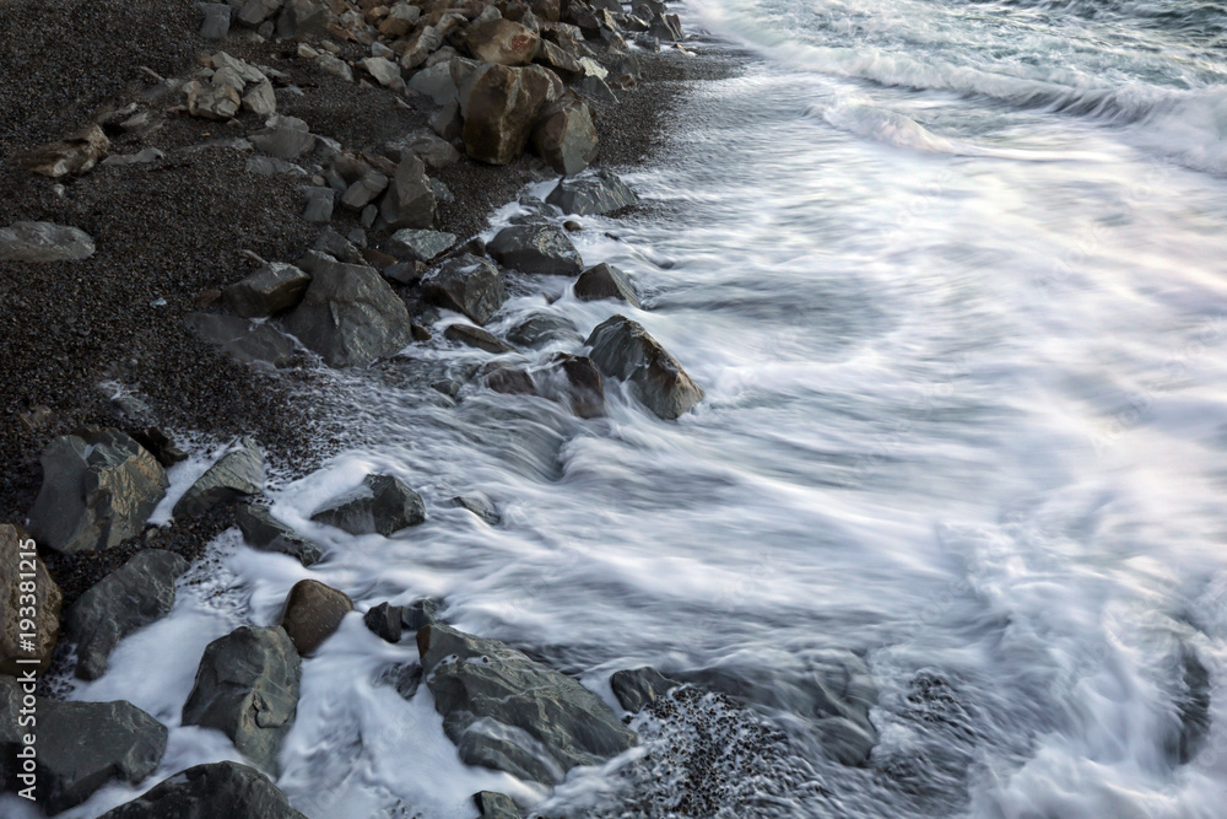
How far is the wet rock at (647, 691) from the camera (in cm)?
240.2
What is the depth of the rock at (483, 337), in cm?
396.5
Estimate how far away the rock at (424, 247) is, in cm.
449.6
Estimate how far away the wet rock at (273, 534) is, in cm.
276.0
